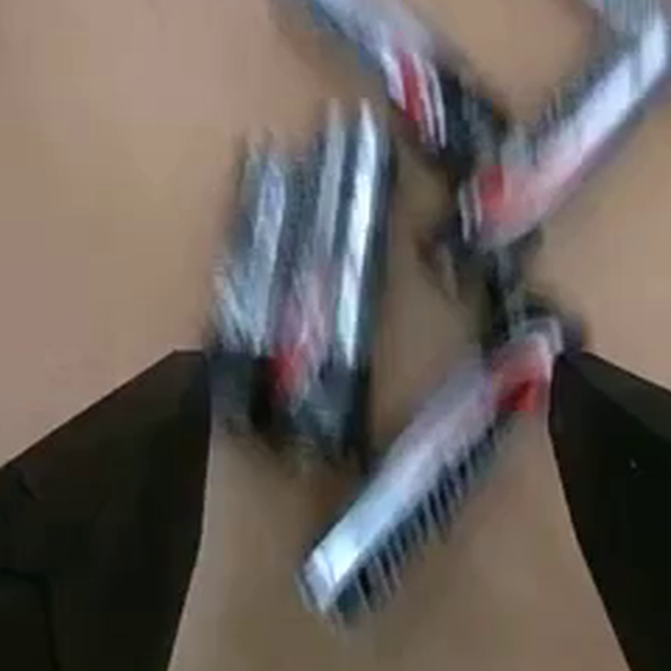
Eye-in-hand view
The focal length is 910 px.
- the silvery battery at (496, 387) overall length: 1.9 inches
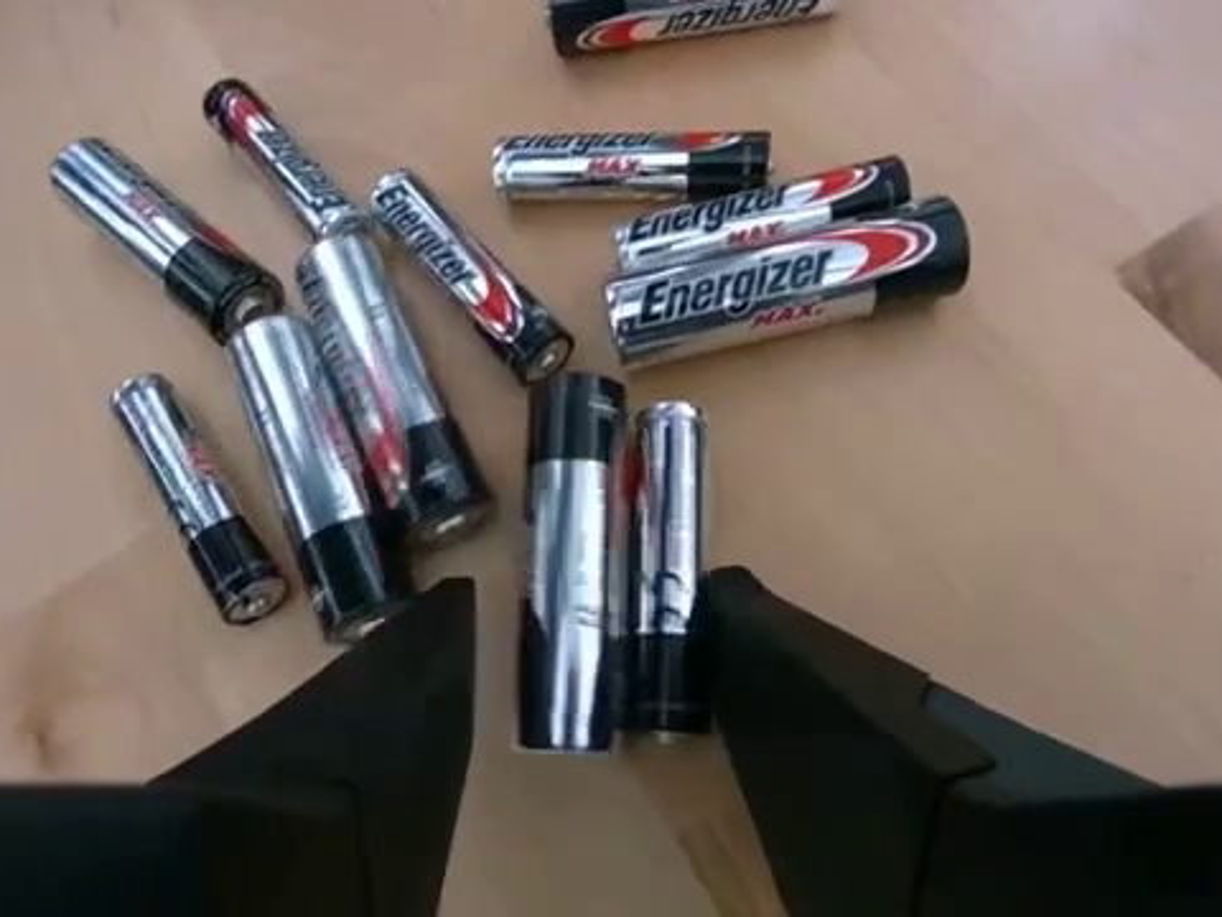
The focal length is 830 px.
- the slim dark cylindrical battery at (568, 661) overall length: 1.9 inches
